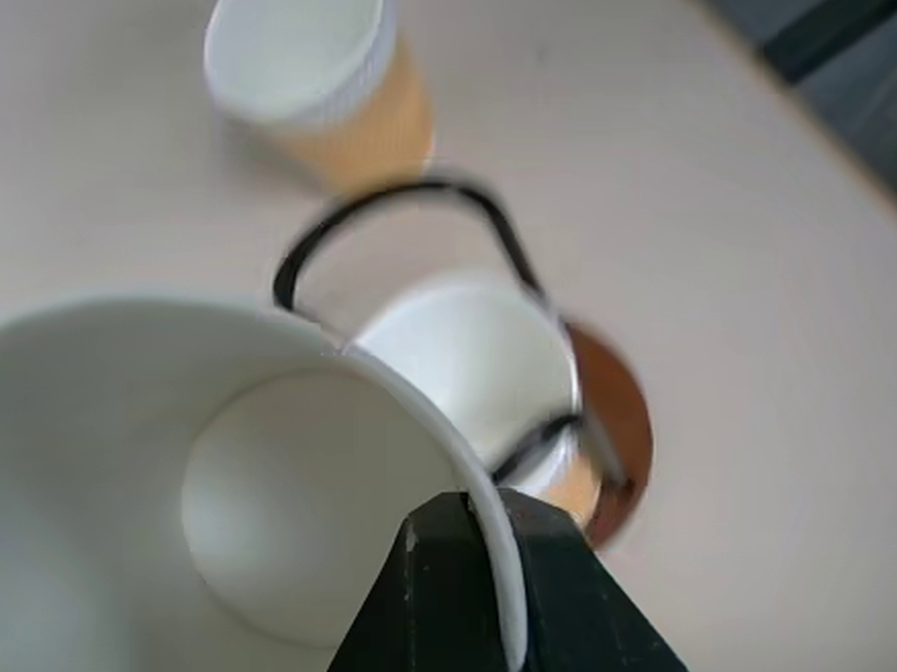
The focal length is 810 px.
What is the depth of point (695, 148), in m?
0.315
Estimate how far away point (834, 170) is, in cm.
29.7
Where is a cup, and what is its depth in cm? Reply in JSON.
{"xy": [356, 76], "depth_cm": 28.1}
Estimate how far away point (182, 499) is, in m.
0.135
